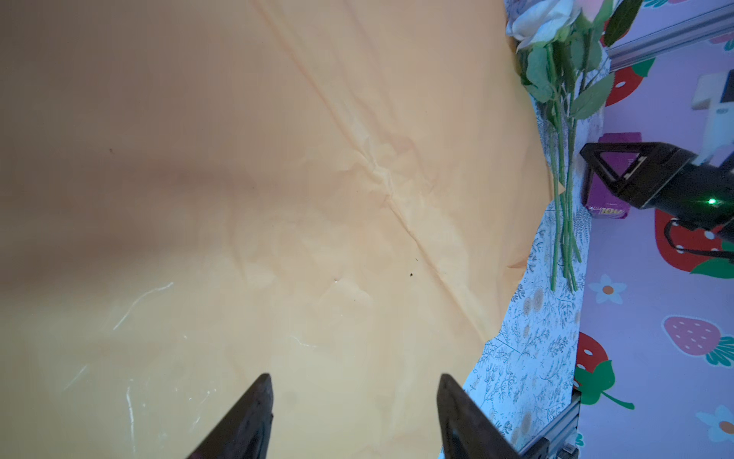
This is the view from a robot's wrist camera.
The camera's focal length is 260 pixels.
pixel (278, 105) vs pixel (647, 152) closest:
pixel (278, 105)
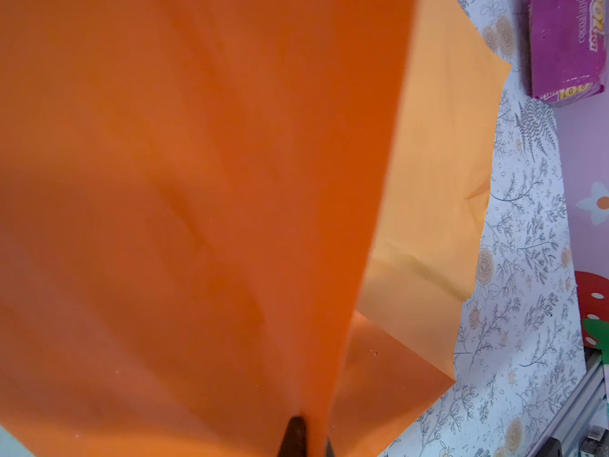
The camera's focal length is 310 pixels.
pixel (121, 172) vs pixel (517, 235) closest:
pixel (121, 172)
